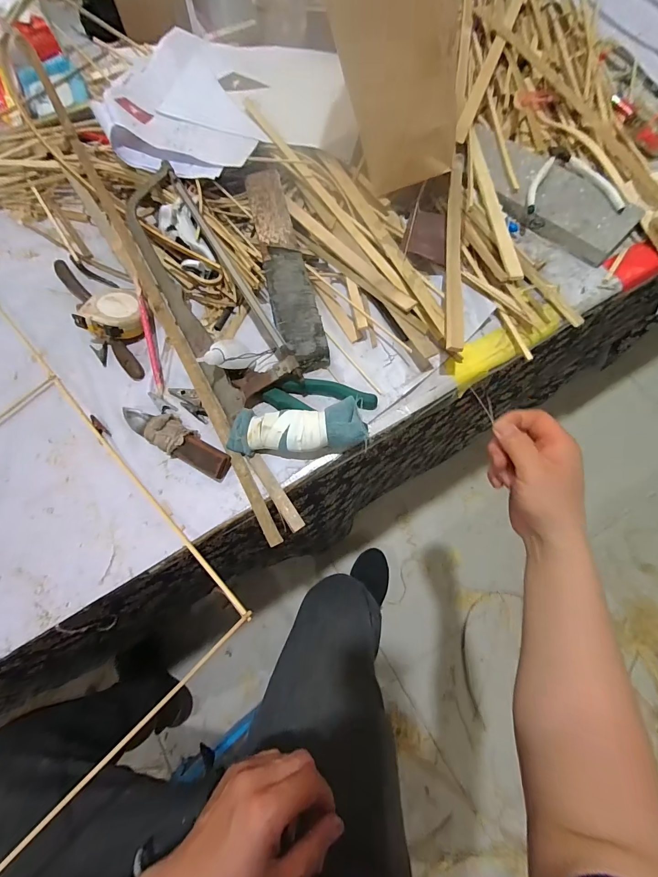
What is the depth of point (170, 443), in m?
0.396
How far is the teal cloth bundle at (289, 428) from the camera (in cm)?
39.4
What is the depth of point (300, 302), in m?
0.445
